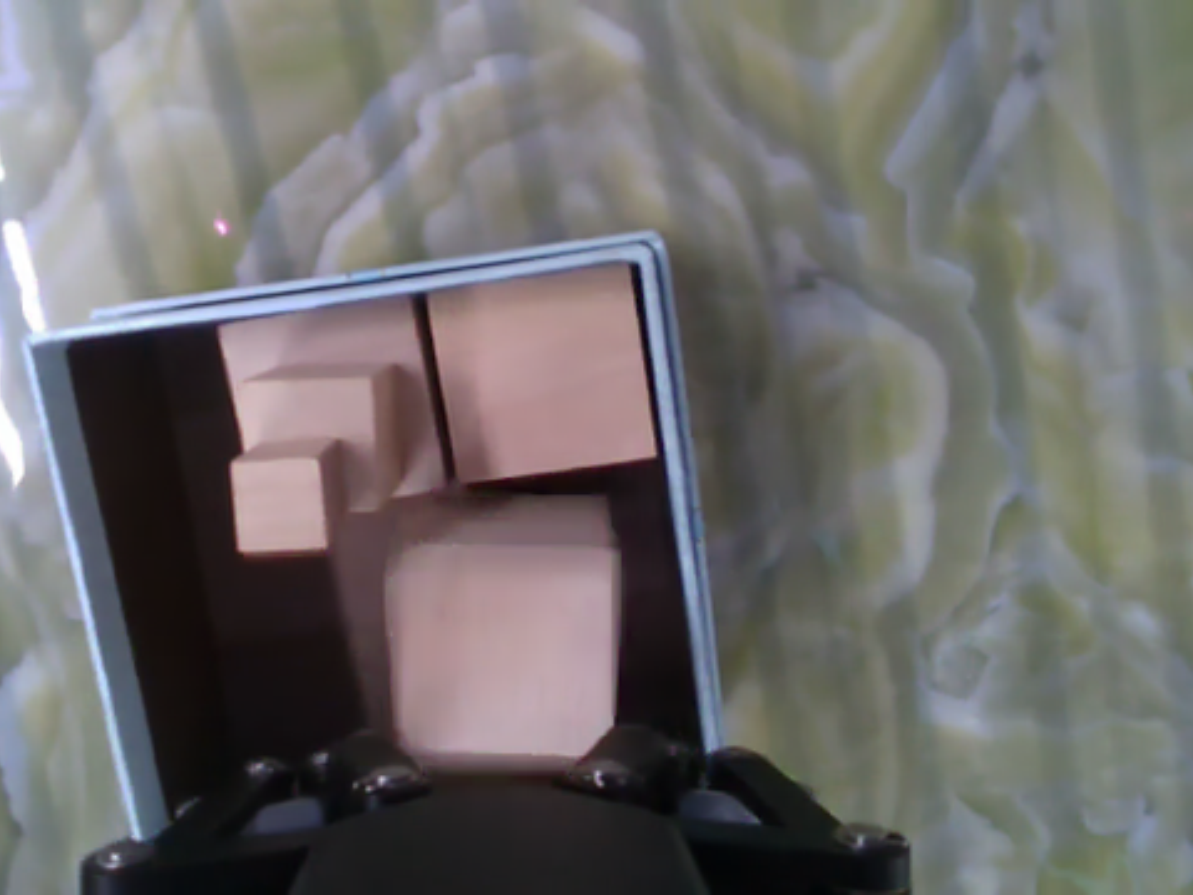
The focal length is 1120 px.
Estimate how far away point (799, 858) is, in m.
0.123
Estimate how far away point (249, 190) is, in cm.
32.3
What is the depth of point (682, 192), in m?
0.318
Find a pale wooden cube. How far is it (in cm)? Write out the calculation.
Location: (538, 334)
Edge pixels: (442, 388), (643, 360)
Span in the image = √((643 − 442)² + (388 − 360)²) = 203 px
Real span ≈ 4.9 cm
Distance = focal length × real span ÷ span in the image = 1120 × 4.9 ÷ 203 = 27.0 cm
